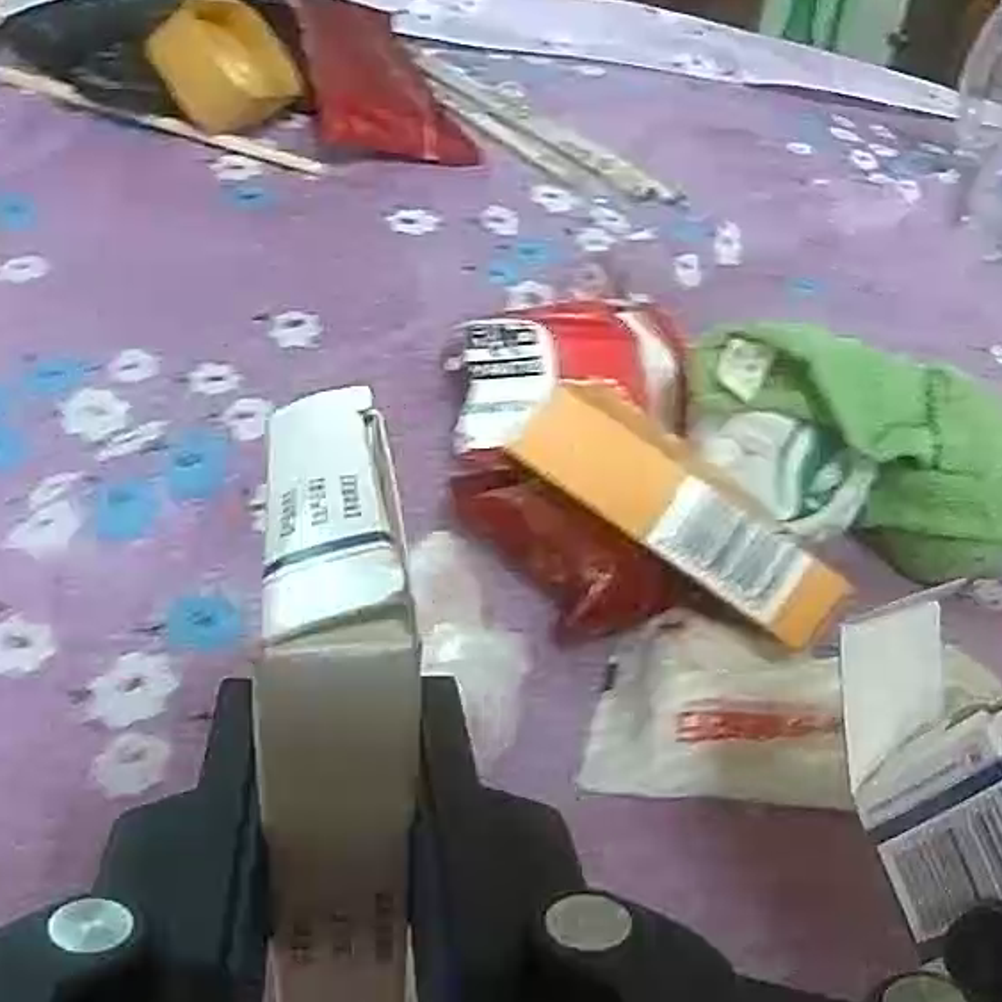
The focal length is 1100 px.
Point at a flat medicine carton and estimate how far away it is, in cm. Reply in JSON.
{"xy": [339, 664], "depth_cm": 8.6}
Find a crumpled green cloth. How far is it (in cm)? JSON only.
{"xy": [915, 433], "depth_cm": 32.4}
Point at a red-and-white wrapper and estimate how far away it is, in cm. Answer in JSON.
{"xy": [550, 344], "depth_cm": 36.3}
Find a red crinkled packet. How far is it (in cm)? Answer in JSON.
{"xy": [550, 549], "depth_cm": 30.9}
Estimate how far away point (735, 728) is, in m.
0.266
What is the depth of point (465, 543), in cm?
33.9
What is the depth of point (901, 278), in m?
0.506
